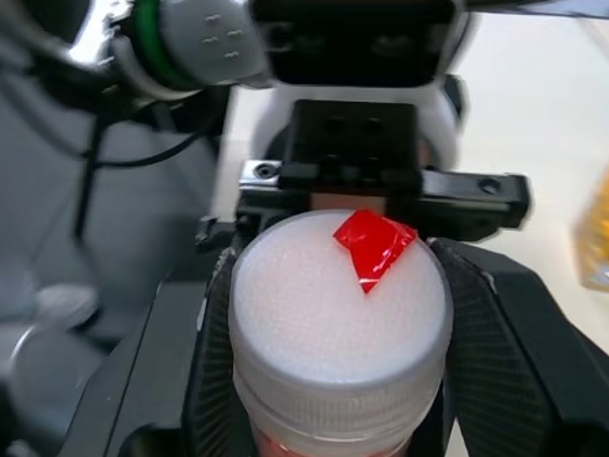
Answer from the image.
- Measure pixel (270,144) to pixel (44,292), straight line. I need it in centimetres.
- about 102.8 centimetres
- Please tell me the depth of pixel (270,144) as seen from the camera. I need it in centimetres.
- about 16.8 centimetres
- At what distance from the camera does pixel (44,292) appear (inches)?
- about 41.2 inches
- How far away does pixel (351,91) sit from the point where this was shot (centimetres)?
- about 14.9 centimetres
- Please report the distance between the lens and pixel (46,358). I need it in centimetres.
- about 40.0 centimetres
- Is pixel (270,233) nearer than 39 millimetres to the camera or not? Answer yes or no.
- no
